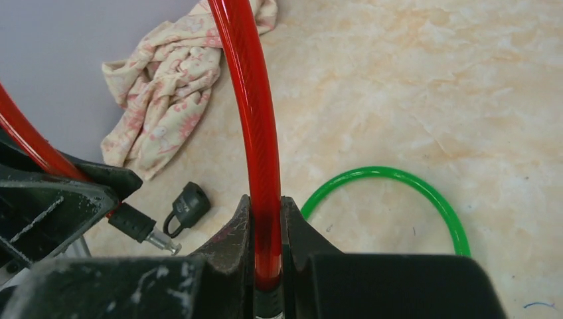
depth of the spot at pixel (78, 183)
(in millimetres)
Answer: 166 mm
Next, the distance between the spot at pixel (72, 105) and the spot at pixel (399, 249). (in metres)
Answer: 0.654 m
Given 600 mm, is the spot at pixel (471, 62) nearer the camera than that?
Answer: yep
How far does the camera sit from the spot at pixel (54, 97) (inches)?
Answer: 21.9 in
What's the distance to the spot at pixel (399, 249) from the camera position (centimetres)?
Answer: 29.2 cm
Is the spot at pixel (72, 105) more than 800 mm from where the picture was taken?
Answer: nope
